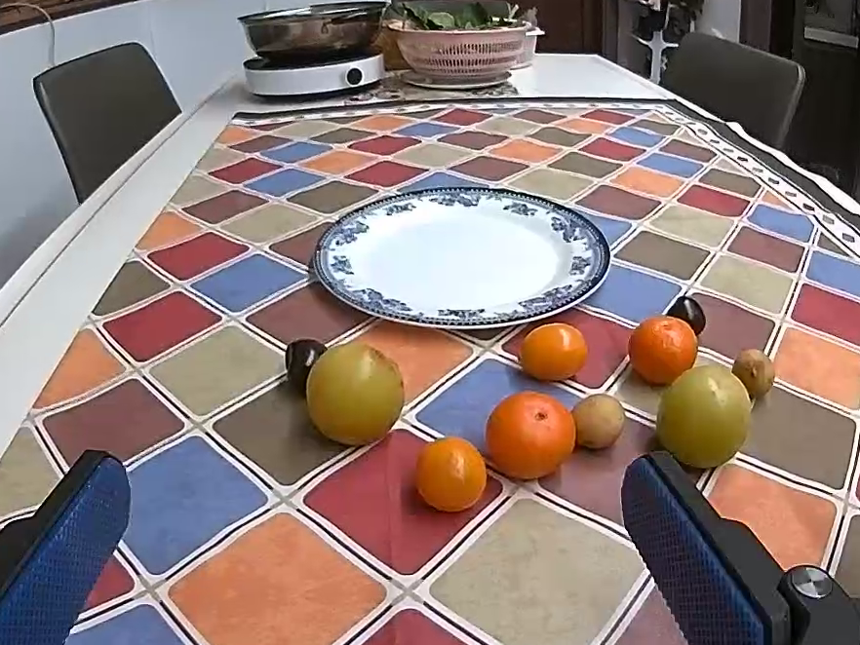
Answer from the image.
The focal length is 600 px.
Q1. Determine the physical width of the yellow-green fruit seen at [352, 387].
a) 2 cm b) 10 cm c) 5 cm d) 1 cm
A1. c

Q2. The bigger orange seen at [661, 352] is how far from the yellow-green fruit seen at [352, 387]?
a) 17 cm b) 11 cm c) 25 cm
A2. a

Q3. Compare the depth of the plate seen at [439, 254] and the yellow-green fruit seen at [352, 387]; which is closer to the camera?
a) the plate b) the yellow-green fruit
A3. b

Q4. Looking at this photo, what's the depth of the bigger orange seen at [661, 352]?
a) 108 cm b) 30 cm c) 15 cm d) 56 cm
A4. b

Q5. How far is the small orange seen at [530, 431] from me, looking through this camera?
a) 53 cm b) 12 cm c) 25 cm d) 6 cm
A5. c

